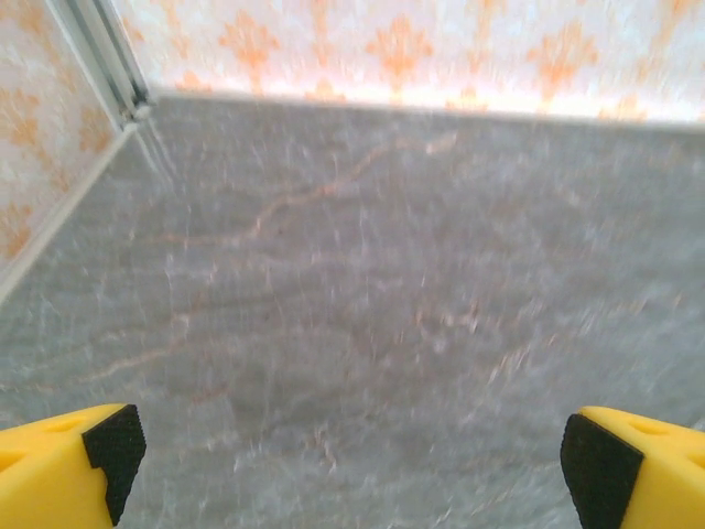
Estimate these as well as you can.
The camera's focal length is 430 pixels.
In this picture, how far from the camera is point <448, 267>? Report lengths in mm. About 284 mm from the camera.
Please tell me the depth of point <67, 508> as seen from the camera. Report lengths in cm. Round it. Its depth is about 7 cm.
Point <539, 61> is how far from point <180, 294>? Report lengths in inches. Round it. Best guess: 14 in.
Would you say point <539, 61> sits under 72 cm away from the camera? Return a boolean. true
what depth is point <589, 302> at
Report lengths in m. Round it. Close to 0.26 m.
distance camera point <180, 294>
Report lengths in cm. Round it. Approximately 28 cm.
